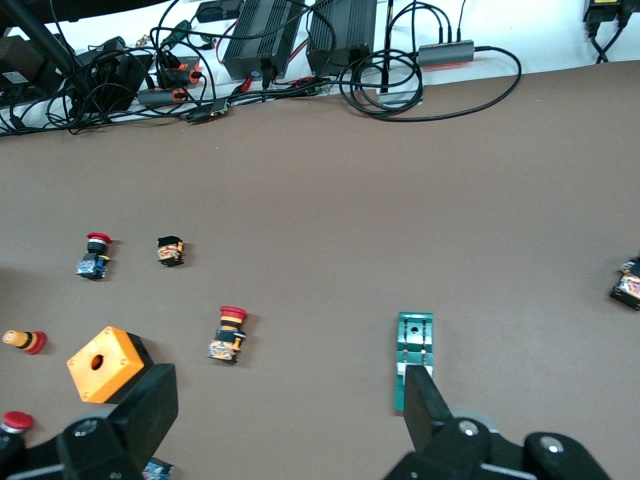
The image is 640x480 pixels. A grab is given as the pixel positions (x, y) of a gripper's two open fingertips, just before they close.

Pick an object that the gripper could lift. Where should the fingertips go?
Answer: [[154, 250], [195, 255]]

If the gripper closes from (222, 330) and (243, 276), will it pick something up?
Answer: No

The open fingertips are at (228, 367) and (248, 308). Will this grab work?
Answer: Yes

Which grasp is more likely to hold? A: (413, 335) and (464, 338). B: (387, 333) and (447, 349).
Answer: B

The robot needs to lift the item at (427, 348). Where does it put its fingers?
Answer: [[391, 340], [441, 344]]

